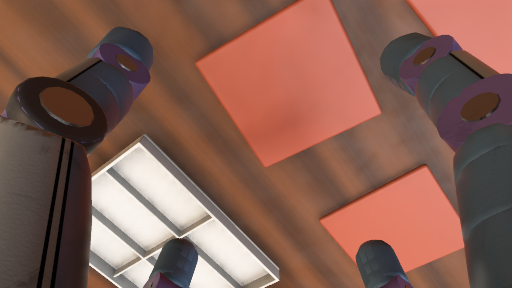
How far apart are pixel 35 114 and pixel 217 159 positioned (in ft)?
0.80

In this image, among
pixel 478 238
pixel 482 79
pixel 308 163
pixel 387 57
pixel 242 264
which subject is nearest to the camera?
pixel 478 238

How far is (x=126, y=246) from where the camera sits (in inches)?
14.71

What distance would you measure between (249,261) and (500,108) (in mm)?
330

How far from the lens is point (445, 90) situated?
9.8 cm

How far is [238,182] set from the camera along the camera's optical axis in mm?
331

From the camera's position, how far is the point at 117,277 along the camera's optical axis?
1.269 ft

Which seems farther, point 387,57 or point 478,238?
point 387,57

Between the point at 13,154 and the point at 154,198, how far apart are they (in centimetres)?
28.0

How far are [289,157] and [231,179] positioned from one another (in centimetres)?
5.8

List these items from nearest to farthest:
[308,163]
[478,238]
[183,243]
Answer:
1. [478,238]
2. [183,243]
3. [308,163]

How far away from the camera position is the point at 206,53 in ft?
0.90

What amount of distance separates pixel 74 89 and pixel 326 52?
20.5 centimetres

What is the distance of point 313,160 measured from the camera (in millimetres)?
316

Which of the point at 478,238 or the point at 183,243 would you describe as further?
the point at 183,243

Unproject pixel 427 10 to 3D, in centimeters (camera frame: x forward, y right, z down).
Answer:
(24.6, 11.8, -9.2)

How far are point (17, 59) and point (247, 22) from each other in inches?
7.33

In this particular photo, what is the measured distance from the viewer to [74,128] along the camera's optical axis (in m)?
0.08

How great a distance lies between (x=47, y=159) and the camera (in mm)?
72

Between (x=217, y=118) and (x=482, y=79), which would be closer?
(x=482, y=79)

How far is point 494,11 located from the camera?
9.62 inches

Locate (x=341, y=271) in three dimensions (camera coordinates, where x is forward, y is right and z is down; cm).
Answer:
(38.0, 9.1, 13.6)

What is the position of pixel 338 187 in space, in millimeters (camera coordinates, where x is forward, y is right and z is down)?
(328, 76, 40)
